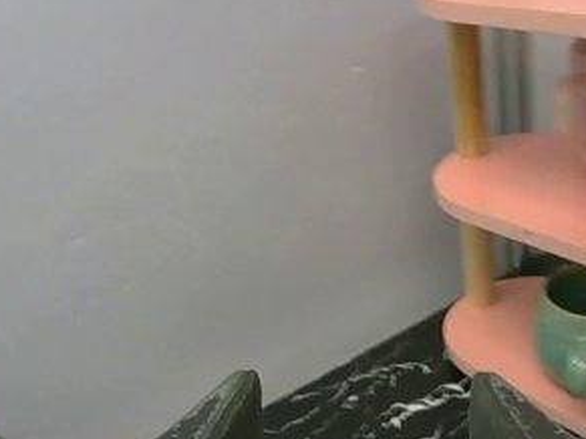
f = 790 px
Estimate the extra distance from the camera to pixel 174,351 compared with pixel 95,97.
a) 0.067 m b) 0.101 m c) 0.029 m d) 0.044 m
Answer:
b) 0.101 m
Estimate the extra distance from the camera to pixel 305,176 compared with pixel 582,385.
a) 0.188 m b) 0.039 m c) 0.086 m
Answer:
a) 0.188 m
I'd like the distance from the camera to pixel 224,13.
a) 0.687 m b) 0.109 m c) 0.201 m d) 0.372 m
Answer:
a) 0.687 m
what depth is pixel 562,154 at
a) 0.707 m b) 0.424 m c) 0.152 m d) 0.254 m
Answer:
a) 0.707 m
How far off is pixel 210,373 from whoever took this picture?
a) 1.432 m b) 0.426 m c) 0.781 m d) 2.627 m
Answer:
c) 0.781 m
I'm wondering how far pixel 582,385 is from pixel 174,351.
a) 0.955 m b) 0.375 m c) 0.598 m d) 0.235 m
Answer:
b) 0.375 m
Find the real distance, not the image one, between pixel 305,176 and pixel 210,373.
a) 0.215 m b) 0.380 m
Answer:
a) 0.215 m
